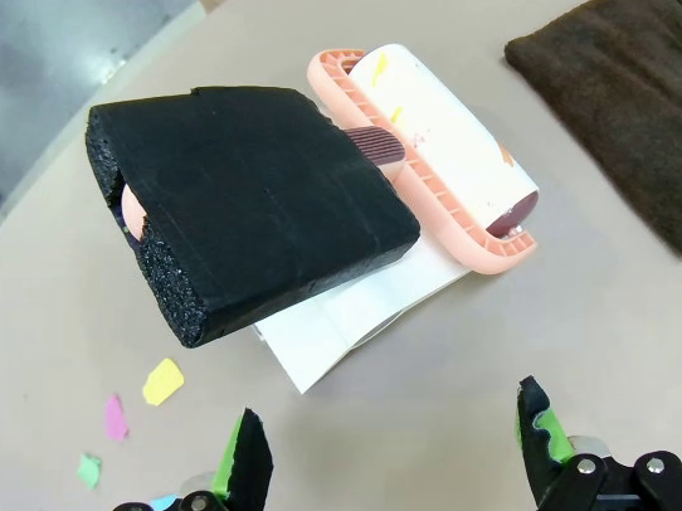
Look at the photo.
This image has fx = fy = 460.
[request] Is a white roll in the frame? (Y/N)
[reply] Y
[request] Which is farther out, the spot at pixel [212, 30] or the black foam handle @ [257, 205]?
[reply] the spot at pixel [212, 30]
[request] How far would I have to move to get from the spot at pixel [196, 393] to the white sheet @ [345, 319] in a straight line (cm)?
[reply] ~14.3 cm
